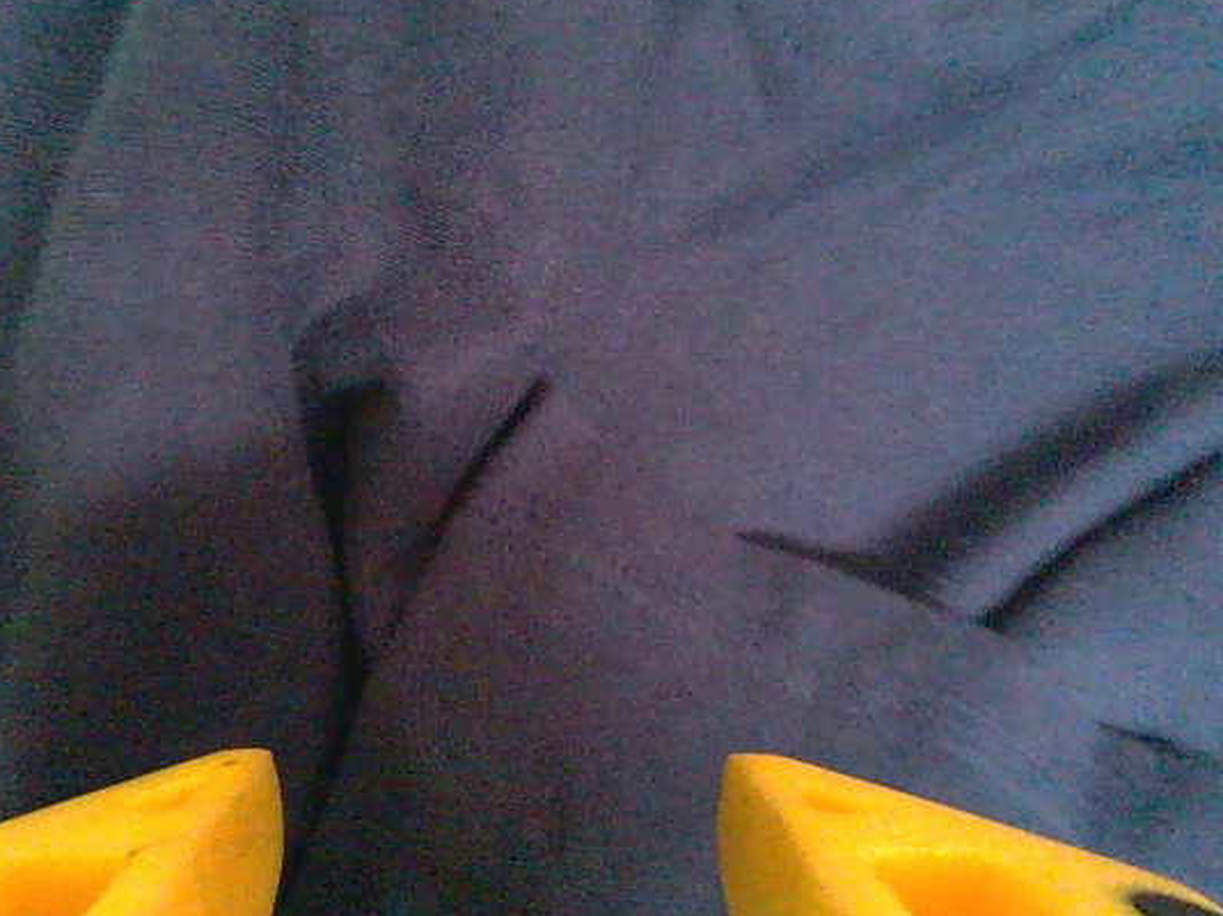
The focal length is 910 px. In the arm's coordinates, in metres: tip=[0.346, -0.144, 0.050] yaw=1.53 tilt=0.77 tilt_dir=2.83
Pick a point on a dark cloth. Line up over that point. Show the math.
Dark cloth: at (319, 392)
Where the gripper would land: (446, 781)
Gap right in the picture ≈ -0.019 m
Gap up in the picture ≈ 0.051 m
Picture right, in the arm's axes = (cos(yaw), sin(yaw)) = (cos(1.53), sin(1.53)) = (0.041, 0.999)
Picture up, in the arm's axes = (-sin(yaw), cos(yaw)) = (-0.999, 0.041)
Move = gap right * picture right + gap up * picture up = -0.019 * (0.041, 0.999) + 0.051 * (-0.999, 0.041) = (-0.052, -0.017) m
New position = tip + move = (0.346, -0.144) + (-0.052, -0.017) = (0.294, -0.161) m
Distance to move = sqrt((-0.052)^2 + (-0.017)^2) = 0.055 m
Lined up before the move (within 0.02 m)? 0.055 >= 0.02, so no
